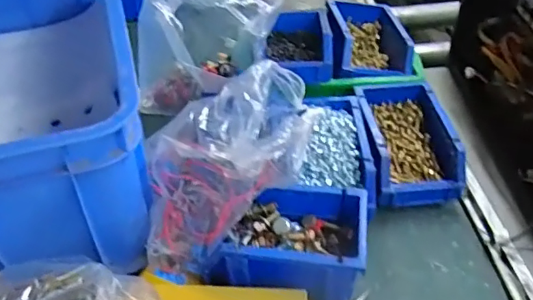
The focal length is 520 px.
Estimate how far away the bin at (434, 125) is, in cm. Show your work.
Opposite edges: (411, 83), (411, 206)
Real size ≈ 15.3 cm
Apparent size = 206 - 83 = 123 px
Depth = focal length · real size / apparent size = 520 · 15.3 / 123 = 64.7 cm
